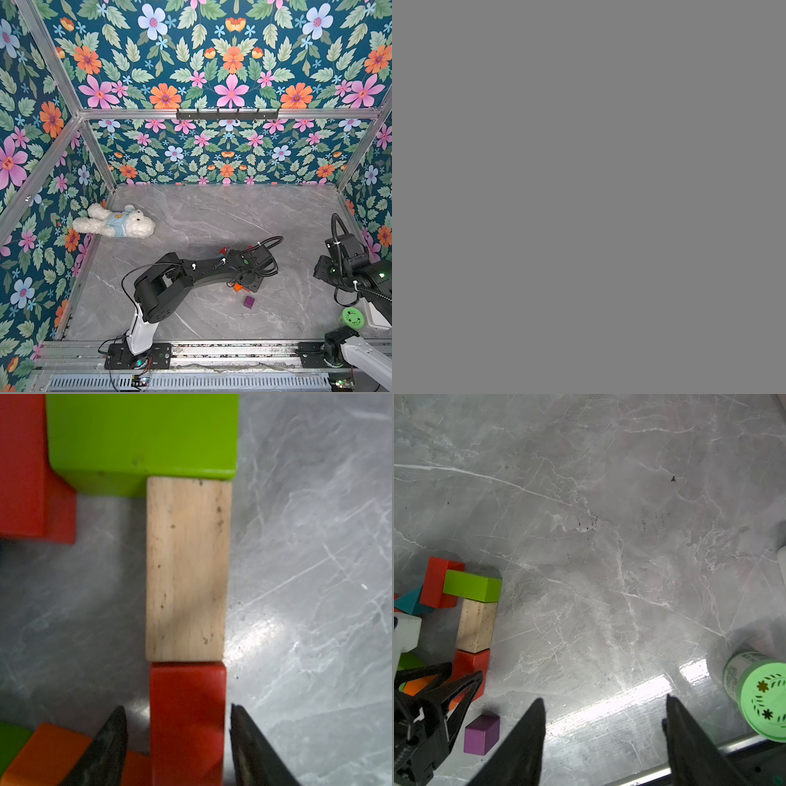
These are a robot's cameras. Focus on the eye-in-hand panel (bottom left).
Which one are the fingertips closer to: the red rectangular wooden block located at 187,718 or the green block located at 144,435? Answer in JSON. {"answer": "red rectangular wooden block"}
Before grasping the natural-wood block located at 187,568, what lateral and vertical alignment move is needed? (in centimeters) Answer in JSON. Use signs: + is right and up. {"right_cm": 0.0, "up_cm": 6.0}
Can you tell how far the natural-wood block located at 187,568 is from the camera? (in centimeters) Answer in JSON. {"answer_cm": 7.7}
